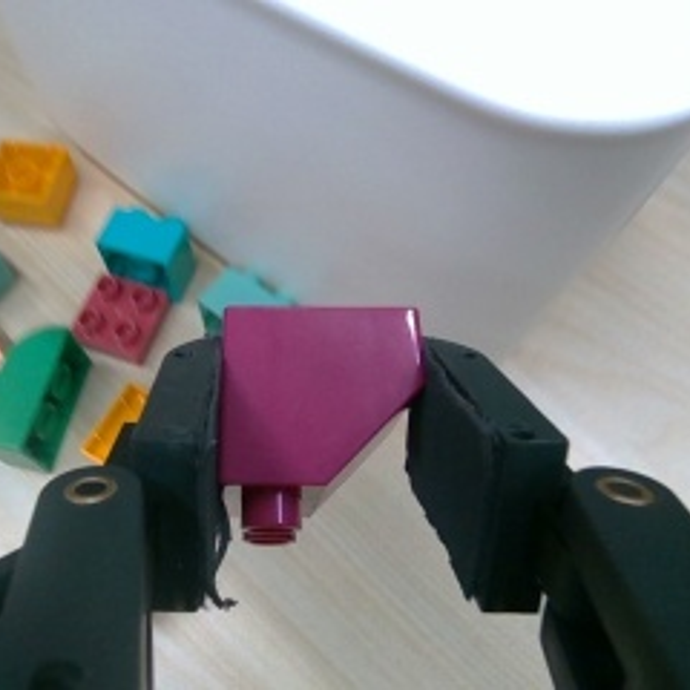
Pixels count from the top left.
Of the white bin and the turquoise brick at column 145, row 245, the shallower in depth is the white bin.
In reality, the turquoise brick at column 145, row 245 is 3.9 centimetres wide.
